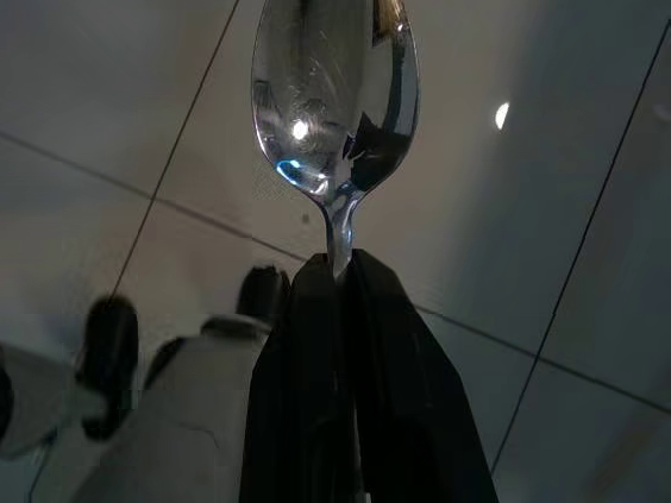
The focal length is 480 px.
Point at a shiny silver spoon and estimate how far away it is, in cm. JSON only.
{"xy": [334, 76], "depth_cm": 11.3}
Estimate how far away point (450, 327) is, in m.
0.64
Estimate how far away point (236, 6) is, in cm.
70.0
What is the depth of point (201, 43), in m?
0.70
